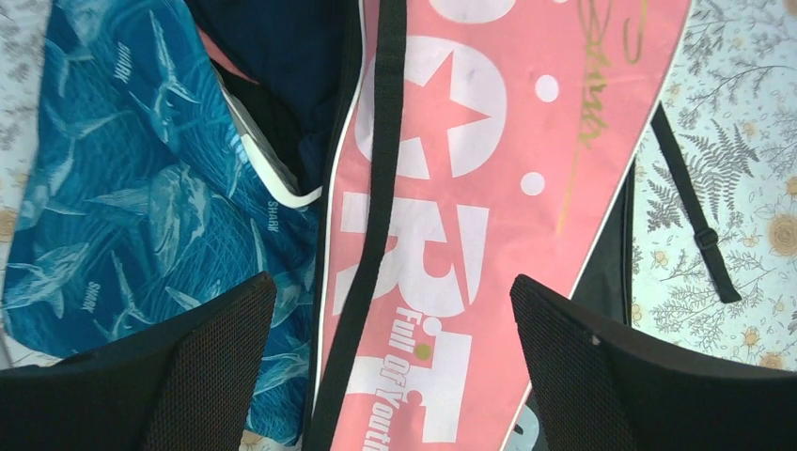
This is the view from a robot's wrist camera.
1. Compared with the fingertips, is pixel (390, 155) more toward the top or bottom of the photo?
top
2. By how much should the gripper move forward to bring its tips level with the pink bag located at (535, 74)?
16.5 centimetres
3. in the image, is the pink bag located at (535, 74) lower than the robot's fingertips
no
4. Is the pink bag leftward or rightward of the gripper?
right
